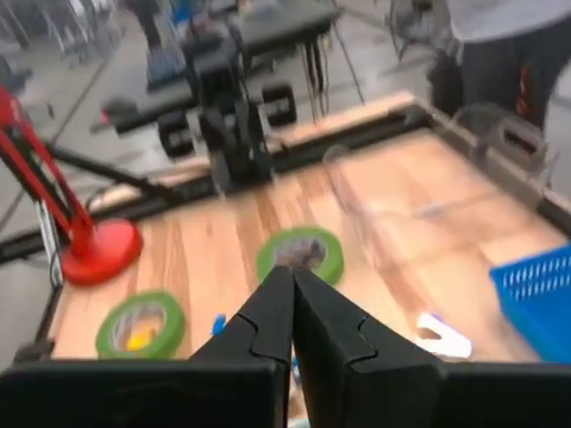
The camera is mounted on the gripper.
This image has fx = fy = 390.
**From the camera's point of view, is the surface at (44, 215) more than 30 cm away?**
Yes

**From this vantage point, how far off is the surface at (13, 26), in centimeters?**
The depth is 430.1 cm.

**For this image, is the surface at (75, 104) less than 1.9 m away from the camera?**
No

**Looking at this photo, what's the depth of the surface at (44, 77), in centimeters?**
Roughly 479.5 cm.

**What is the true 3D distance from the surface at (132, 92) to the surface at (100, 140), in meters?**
It comes to 2.721 m.

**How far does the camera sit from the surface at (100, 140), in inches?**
I'd say 140.3 in.

